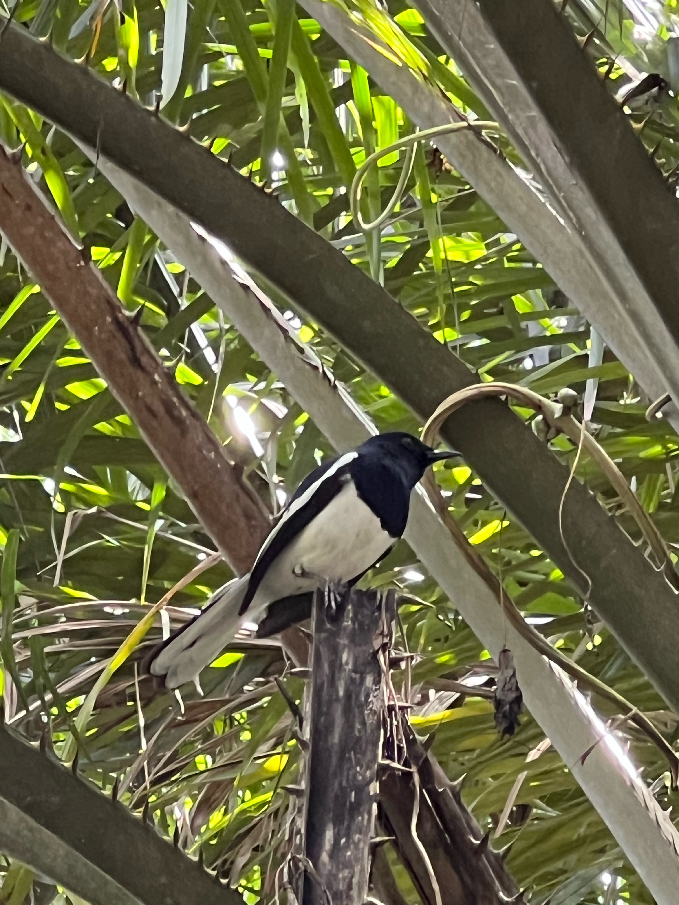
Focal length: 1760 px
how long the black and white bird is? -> About 17.0 centimeters
